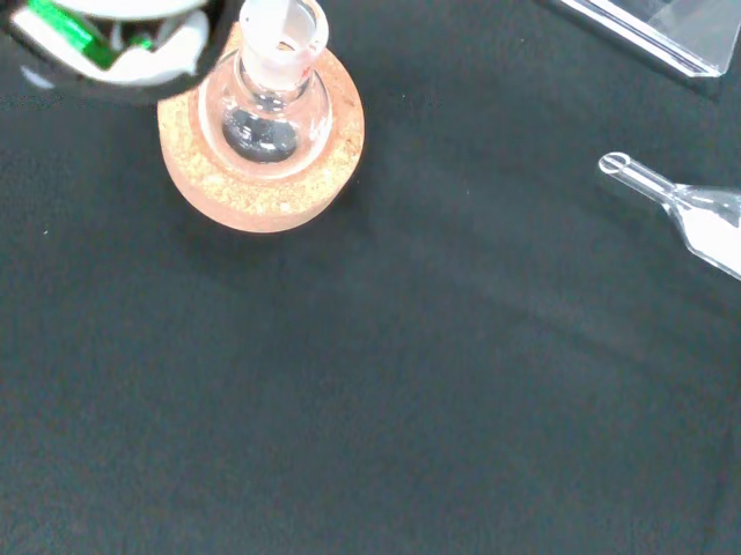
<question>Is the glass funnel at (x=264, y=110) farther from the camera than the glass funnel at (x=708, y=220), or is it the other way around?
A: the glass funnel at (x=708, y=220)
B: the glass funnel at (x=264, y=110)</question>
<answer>A</answer>
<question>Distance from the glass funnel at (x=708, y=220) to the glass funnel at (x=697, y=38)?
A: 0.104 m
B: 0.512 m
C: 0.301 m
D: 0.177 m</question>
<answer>A</answer>
